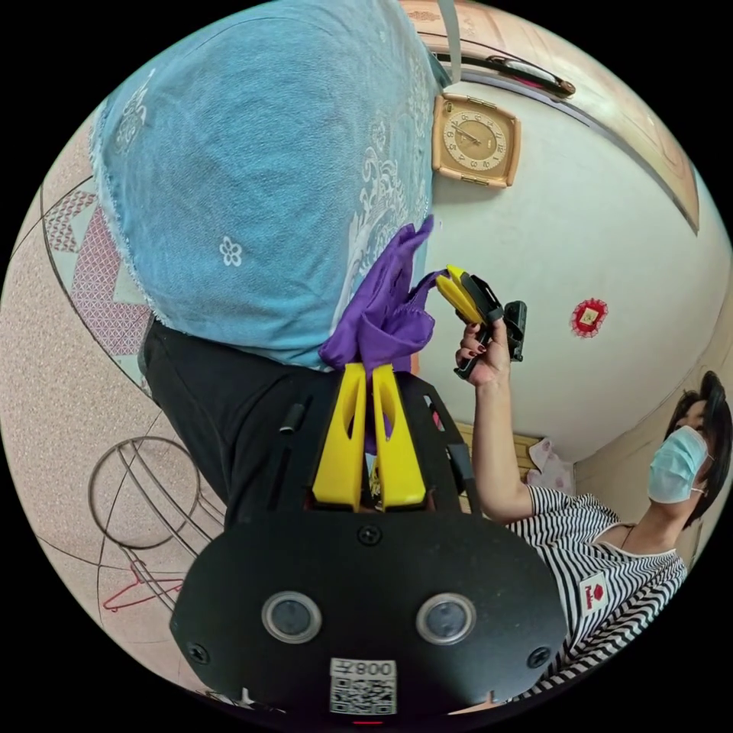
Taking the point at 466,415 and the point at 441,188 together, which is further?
the point at 466,415

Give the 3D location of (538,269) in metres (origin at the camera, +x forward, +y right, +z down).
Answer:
(0.871, 0.919, -0.561)

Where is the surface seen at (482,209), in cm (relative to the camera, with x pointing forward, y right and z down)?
(77.9, 55.1, -79.3)

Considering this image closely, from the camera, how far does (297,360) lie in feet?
0.74

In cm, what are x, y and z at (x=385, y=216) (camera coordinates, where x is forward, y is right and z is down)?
(28.8, 2.5, -24.8)

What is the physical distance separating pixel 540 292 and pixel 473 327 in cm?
115.9

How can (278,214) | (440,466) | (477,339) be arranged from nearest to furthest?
(440,466) → (278,214) → (477,339)

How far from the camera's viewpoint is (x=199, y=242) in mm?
121

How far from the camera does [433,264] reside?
109.7 cm

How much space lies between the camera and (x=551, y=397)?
1.47 m

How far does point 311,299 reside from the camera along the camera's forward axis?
0.17 meters

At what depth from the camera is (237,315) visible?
0.18 metres

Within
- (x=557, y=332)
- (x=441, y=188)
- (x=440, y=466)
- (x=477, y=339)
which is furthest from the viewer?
(x=557, y=332)

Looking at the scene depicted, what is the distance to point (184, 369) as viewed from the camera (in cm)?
22.3

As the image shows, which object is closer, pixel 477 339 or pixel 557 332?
pixel 477 339

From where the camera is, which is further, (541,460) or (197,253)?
(541,460)

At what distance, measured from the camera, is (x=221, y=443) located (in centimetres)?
18.8

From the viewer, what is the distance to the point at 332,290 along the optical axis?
7.29 inches

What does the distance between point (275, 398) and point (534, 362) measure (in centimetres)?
171.4

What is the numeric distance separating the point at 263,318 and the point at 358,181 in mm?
167

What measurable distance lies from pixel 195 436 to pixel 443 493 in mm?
289

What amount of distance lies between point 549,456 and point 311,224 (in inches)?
106.35

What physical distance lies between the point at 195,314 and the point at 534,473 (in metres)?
2.55
